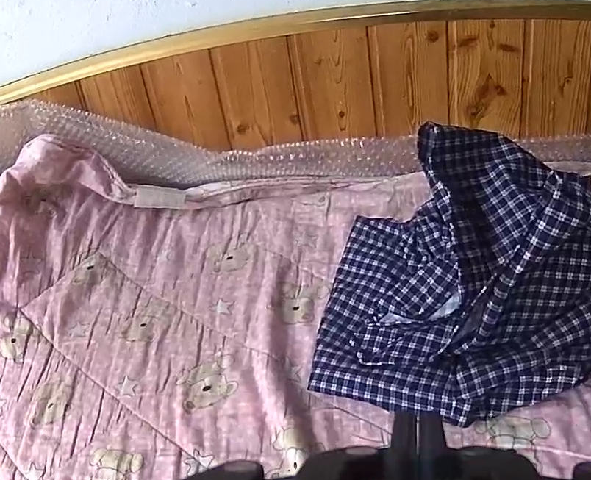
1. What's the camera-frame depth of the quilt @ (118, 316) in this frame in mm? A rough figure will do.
562
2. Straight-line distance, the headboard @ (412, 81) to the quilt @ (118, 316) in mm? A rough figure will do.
411
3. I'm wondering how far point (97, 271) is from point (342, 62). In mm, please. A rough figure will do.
358
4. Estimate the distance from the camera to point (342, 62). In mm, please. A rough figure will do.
595
